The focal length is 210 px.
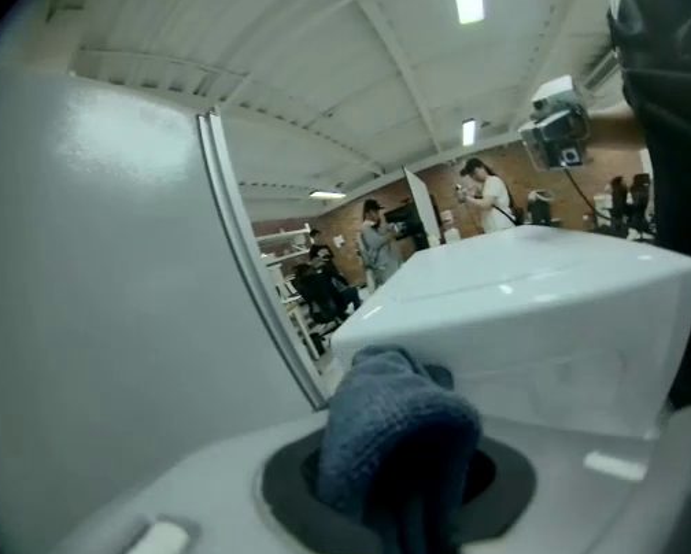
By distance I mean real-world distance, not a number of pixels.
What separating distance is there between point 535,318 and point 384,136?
3.862m

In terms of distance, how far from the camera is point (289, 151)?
280.7cm

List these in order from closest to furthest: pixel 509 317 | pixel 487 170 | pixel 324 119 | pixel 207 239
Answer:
pixel 509 317 → pixel 207 239 → pixel 487 170 → pixel 324 119

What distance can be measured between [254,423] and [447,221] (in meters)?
4.557

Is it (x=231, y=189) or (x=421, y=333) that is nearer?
(x=421, y=333)

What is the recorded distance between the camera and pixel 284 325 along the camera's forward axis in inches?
14.35

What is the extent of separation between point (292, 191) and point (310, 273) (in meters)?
2.440

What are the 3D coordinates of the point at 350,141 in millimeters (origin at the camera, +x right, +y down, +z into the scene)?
(19, -2161, 3081)

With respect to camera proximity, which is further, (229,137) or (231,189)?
(229,137)

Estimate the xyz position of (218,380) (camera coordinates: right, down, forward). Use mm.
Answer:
(-166, 125, 229)

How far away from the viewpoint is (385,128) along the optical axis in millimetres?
2859

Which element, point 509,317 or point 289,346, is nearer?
point 509,317

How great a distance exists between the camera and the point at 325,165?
3.627 meters

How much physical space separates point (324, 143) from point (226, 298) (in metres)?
3.126

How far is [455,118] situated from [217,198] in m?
3.930

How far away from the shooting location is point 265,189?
364.0 cm

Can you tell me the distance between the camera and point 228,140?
2070mm

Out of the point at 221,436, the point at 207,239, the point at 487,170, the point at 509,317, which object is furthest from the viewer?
the point at 487,170

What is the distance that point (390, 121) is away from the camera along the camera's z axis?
268.8 centimetres

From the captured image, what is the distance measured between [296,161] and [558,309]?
370.0 cm

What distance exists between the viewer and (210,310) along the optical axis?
257 mm

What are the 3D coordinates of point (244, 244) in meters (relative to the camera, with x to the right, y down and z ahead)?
(-0.172, -0.057, 0.347)

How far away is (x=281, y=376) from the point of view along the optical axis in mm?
324
